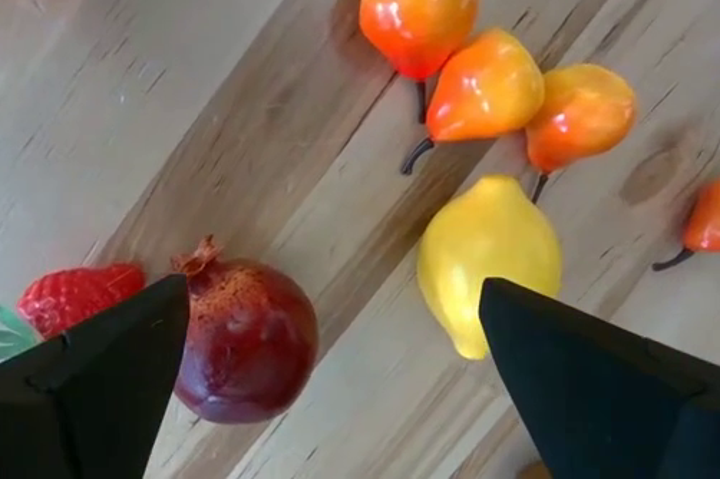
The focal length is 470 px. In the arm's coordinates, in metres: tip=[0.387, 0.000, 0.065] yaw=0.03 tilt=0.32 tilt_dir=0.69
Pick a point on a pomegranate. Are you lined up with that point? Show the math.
Pomegranate: at (248, 339)
Spot straight below the gripper: (283, 256)
Gap right in the image ~ -0.018 m
Gap up in the image ~ -0.012 m
Image right, in the arm's axes = (cos(yaw), sin(yaw)) = (cos(0.03), sin(0.03)) = (1.000, 0.030)
Image up, in the arm's axes = (-sin(yaw), cos(yaw)) = (-0.030, 1.000)
Move = gap right * image right + gap up * image up = -0.018 * (1.000, 0.030) + (-0.012) * (-0.030, 1.000) = (-0.018, -0.013) m
Target = tip + move = (0.387, 0.000) + (-0.018, -0.013) = (0.369, -0.013) m
Distance to move = sqrt((-0.018)**2 + (-0.013)**2) = 0.022 m
Lined up (within 0.02 m)? 0.022 >= 0.02, so no
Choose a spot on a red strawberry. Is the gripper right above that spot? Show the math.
Red strawberry: at (82, 294)
Spot straight below the gripper: (283, 256)
Gap right in the image ~ -0.062 m
Gap up in the image ~ -0.003 m
Image right, in the arm's axes = (cos(yaw), sin(yaw)) = (cos(0.03), sin(0.03)) = (1.000, 0.030)
Image up, in the arm's axes = (-sin(yaw), cos(yaw)) = (-0.030, 1.000)
Move = gap right * image right + gap up * image up = -0.062 * (1.000, 0.030) + (-0.003) * (-0.030, 1.000) = (-0.062, -0.005) m
Target = tip + move = (0.387, 0.000) + (-0.062, -0.005) = (0.325, -0.005) m
Distance to move = sqrt((-0.062)**2 + (-0.005)**2) = 0.062 m
Lined up (within 0.02 m)? 0.062 >= 0.02, so no
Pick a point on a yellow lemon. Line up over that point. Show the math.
Yellow lemon: at (486, 261)
Spot straight below the gripper: (283, 256)
Gap right in the image ~ 0.053 m
Gap up in the image ~ 0.003 m
Image right, in the arm's axes = (cos(yaw), sin(yaw)) = (cos(0.03), sin(0.03)) = (1.000, 0.030)
Image up, in the arm's axes = (-sin(yaw), cos(yaw)) = (-0.030, 1.000)
Move = gap right * image right + gap up * image up = 0.053 * (1.000, 0.030) + 0.003 * (-0.030, 1.000) = (0.053, 0.005) m
Target = tip + move = (0.387, 0.000) + (0.053, 0.005) = (0.440, 0.005) m
Distance to move = sqrt(0.053**2 + 0.005**2) = 0.053 m
Lined up to begin with (within 0.02 m)? 0.053 >= 0.02, so no
